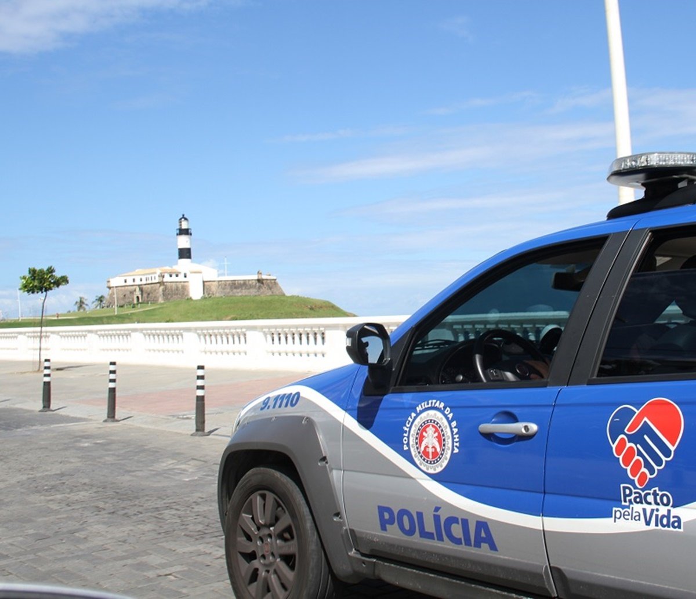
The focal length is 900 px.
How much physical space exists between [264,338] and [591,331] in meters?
21.1

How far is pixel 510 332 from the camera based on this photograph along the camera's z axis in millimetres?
4363

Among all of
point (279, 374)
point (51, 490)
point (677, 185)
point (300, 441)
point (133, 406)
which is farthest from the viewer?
point (279, 374)

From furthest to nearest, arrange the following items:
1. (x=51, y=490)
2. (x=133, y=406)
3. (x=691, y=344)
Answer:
(x=133, y=406), (x=51, y=490), (x=691, y=344)

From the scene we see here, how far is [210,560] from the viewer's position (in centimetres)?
653

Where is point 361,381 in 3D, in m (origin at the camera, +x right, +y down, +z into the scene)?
(0.07, 0.41, 4.50)

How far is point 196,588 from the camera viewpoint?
19.1 ft

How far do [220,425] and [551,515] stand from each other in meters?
11.1

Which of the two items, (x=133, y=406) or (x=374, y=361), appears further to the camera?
(x=133, y=406)

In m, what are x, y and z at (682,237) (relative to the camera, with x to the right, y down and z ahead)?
(1.32, -0.25, 3.58)

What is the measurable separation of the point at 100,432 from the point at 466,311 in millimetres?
11073

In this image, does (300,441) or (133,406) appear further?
(133,406)

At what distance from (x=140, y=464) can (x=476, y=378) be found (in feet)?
24.9

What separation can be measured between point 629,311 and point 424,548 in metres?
1.40

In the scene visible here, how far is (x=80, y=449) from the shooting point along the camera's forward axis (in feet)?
40.7

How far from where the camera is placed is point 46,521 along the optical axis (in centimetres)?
790

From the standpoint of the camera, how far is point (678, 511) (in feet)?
10.1

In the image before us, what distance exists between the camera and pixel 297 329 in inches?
901

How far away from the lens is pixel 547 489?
11.4 feet

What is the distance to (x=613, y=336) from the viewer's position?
3.56 meters

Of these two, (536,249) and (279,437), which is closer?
(536,249)

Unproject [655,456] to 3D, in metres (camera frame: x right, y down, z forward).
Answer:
(1.08, 0.55, 3.17)

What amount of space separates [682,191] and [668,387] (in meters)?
0.97
